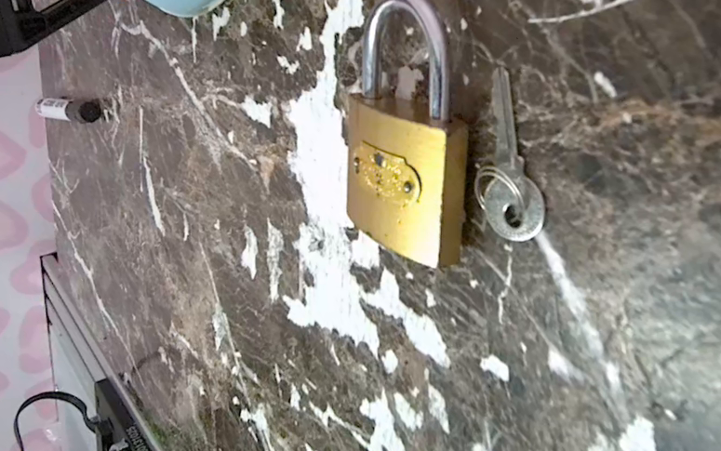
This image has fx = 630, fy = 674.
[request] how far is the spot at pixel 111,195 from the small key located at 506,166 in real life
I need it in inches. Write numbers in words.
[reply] Fifteen inches
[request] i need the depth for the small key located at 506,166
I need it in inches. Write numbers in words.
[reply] Seven inches
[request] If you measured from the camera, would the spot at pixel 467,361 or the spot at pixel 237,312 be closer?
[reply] The spot at pixel 467,361
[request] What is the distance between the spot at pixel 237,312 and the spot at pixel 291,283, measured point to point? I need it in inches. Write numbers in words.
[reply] Three inches
